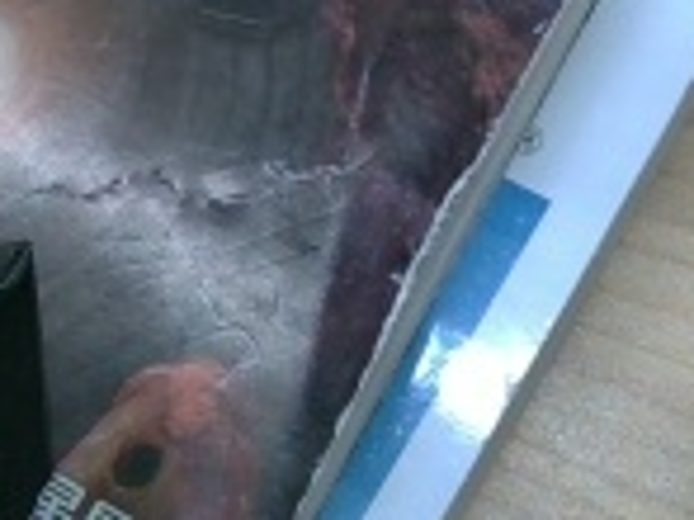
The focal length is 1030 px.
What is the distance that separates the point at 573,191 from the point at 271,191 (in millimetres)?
35

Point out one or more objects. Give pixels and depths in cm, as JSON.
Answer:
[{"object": "sci-fi magazine", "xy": [54, 59], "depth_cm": 12.4}]

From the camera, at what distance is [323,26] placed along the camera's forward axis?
4.78 inches

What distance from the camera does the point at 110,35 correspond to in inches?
4.90

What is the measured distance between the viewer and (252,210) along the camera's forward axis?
11.4 centimetres

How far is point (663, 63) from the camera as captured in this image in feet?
0.406

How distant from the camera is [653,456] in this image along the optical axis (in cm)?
12.4

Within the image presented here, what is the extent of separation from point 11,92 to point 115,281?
0.029 metres

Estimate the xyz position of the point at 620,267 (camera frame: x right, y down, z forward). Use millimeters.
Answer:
(36, 1, 133)

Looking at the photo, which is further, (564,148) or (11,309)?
(564,148)

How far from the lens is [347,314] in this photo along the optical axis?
108mm

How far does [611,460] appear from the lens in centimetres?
12.5

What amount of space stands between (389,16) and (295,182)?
0.024 m

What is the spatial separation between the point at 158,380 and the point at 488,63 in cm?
5.0

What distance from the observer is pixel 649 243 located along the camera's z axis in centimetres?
13.4

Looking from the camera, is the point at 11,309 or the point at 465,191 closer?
the point at 11,309

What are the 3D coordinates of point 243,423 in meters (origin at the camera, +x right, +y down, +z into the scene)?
(-0.010, 0.016, 0.105)
